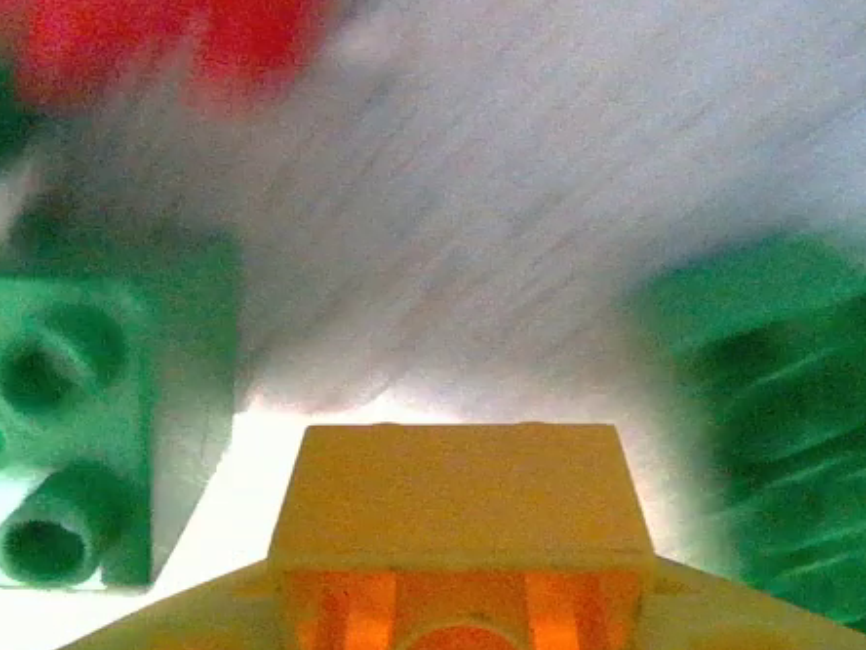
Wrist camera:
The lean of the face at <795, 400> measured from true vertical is 86°.
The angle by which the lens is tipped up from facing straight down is 22°.
